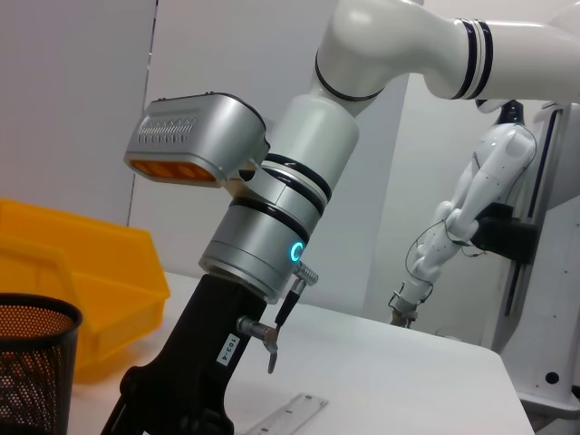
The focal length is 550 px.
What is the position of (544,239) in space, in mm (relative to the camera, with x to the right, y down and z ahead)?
(953, 74, 2039)

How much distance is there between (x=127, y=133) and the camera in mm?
860

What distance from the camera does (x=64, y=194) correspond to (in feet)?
2.427

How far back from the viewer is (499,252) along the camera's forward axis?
2.088m

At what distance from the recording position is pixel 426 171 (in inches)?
100.15

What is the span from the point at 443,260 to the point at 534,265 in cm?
37.1

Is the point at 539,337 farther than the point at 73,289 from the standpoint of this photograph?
Yes

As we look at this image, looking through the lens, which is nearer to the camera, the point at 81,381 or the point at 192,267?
the point at 81,381

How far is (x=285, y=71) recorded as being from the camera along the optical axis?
84.1 centimetres

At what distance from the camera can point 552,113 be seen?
2026mm

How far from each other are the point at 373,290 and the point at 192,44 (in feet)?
6.486

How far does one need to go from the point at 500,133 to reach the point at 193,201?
1.524 m

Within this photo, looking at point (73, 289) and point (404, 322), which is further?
point (404, 322)

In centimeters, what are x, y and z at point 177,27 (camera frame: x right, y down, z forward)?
(-16.5, -29.8, 86.3)

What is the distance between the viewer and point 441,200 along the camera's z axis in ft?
8.346

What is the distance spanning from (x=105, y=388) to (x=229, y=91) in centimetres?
51.3

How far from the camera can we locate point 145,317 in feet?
1.779

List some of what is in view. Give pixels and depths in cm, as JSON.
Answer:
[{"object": "pen holder", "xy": [32, 362], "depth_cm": 32.2}, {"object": "yellow bin", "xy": [91, 272], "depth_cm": 59.3}, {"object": "ruler", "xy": [290, 412], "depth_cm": 49.0}]
